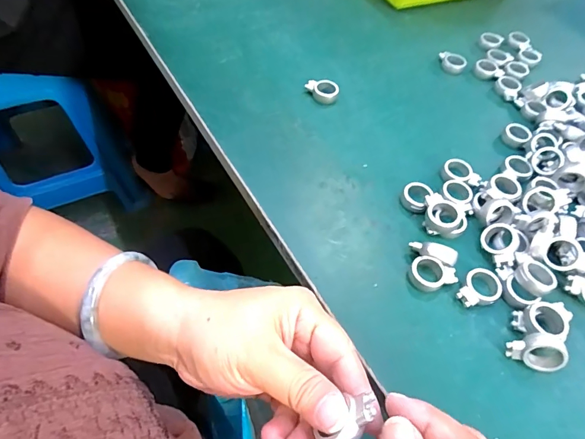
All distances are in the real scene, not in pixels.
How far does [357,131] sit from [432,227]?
4.84 inches

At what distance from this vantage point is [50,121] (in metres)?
1.188

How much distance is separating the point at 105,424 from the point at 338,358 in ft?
0.385

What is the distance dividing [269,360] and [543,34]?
0.564 meters

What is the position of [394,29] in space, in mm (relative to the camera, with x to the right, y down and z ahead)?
(131, -243, 504)

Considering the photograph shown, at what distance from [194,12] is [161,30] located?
0.197ft

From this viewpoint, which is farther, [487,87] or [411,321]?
[487,87]

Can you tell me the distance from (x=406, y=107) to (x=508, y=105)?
0.378 feet

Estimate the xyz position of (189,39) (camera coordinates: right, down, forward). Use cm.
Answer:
(-11.5, -20.1, 43.8)

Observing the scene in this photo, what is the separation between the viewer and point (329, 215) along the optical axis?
321 millimetres

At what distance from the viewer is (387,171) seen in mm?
355

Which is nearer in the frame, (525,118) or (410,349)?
(410,349)

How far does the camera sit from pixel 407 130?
1.272ft

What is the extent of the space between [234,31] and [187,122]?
2.512 feet

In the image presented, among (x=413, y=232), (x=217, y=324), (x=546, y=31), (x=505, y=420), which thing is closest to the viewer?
(x=217, y=324)

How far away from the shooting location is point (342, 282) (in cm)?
28.8

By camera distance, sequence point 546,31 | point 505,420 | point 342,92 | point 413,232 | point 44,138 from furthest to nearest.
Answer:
1. point 44,138
2. point 546,31
3. point 342,92
4. point 413,232
5. point 505,420

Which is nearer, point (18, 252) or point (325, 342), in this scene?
point (325, 342)

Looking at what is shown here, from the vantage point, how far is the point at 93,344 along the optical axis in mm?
231

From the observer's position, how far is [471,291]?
0.925ft

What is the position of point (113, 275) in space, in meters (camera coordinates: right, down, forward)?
(-0.110, 0.034, 0.241)

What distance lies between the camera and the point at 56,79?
30.39 inches

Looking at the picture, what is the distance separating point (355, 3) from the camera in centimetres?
54.6
